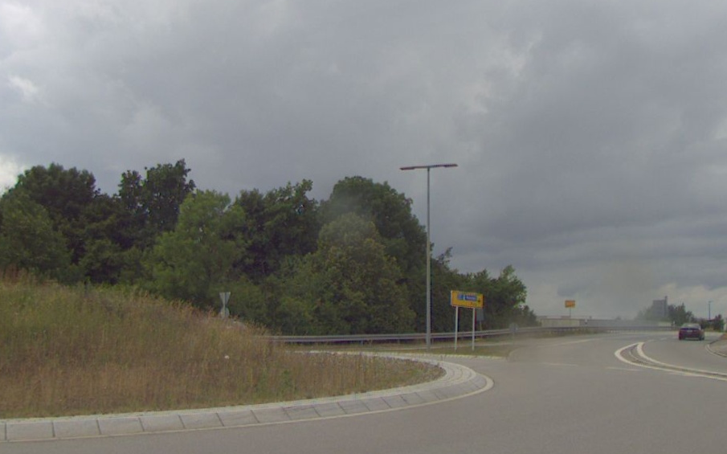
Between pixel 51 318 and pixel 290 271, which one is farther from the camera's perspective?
pixel 290 271

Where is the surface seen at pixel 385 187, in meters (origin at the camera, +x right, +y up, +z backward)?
(1.79, 3.38, -72.29)

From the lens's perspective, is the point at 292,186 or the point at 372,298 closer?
the point at 372,298

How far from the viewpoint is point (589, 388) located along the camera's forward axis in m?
15.2

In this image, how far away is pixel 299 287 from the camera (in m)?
49.5

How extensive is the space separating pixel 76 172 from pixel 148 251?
15.4 meters

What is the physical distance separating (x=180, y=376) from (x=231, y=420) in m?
4.87

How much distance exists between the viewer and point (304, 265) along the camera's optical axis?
52.2 metres

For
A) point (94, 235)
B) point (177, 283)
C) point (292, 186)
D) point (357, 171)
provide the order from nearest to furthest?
point (177, 283), point (94, 235), point (292, 186), point (357, 171)

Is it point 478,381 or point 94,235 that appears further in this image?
point 94,235

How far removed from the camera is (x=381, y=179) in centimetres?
7215

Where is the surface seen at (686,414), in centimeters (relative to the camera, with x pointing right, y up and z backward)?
(459, -260, -1196)

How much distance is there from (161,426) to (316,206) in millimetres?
62218

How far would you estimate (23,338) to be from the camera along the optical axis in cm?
1493

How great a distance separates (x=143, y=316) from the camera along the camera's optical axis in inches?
698

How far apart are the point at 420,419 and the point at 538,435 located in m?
1.56

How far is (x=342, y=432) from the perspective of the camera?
29.4 feet

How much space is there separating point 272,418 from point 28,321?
863cm

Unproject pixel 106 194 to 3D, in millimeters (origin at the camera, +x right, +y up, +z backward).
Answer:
(-21397, 2687, -63955)

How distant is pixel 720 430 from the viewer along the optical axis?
34.0 feet

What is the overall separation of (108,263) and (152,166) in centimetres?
1016

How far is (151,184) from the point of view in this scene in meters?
65.4

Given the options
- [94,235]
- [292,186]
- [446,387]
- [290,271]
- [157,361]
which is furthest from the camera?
[292,186]
